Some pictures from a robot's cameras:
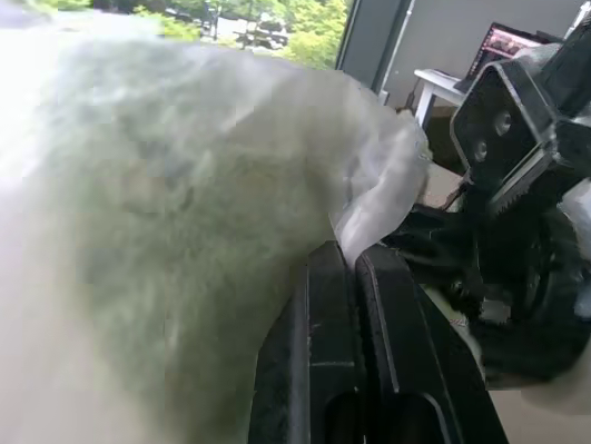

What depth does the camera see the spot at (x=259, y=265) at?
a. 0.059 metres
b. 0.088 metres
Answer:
b
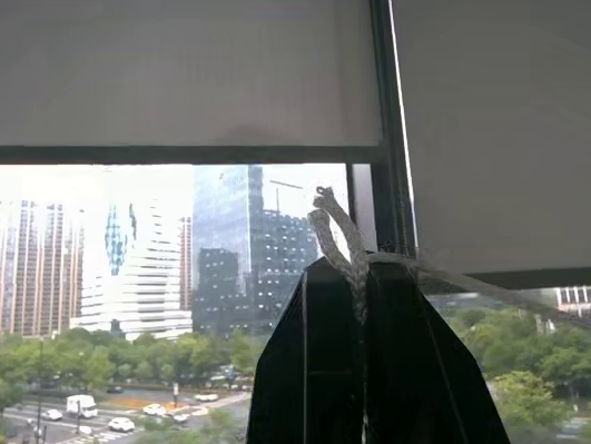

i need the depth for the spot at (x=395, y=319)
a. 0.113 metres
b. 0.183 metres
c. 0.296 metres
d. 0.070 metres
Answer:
d
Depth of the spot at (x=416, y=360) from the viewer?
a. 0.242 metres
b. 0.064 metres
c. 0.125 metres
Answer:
b
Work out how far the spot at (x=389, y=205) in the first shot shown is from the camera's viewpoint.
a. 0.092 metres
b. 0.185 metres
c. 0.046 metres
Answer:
a
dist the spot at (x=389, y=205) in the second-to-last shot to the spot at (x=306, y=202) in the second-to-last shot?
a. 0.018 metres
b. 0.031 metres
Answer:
a
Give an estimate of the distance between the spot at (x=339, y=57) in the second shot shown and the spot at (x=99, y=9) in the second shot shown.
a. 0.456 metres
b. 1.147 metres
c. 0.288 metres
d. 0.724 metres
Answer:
a
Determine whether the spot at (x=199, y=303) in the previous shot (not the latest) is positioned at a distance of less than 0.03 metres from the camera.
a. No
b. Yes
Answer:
a
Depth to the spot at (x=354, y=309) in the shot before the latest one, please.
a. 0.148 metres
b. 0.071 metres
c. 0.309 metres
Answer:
b
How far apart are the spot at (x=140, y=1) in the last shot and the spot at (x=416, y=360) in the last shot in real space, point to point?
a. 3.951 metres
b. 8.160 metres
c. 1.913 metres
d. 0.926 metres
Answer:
d
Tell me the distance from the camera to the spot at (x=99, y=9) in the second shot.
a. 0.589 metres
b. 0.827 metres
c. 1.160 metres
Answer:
b
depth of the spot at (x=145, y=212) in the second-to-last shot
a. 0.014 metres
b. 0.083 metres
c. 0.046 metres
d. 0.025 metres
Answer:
b
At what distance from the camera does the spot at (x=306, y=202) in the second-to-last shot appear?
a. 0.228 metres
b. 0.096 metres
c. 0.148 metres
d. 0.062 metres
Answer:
b
